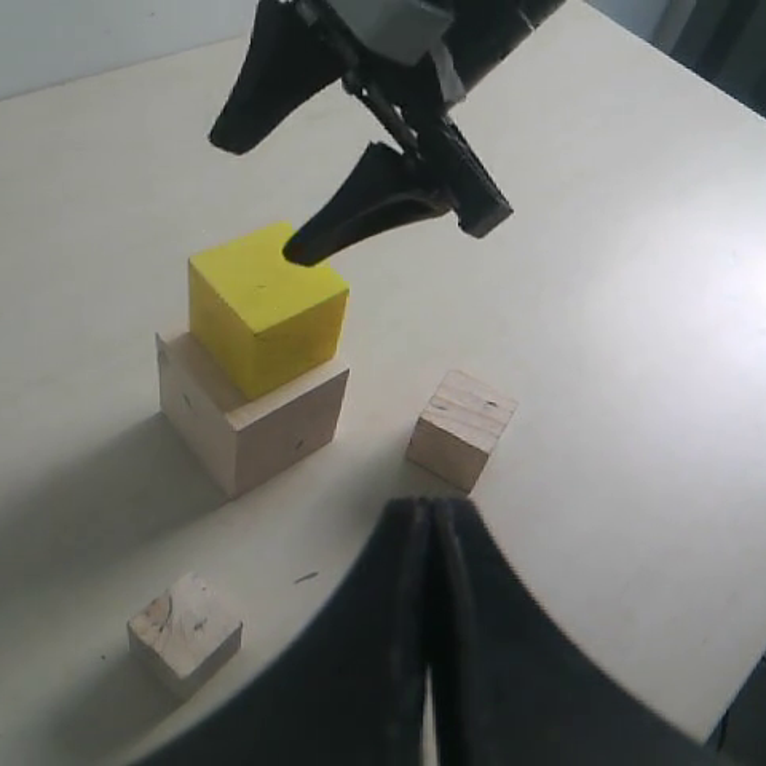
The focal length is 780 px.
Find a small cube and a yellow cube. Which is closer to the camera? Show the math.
Small cube: at (461, 423), depth ≈ 47.8 cm
Yellow cube: at (267, 315), depth ≈ 38.3 cm
Depths: 38.3 < 47.8
Closer: yellow cube
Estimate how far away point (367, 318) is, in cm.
58.5
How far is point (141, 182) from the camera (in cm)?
62.7
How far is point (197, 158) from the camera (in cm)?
65.9
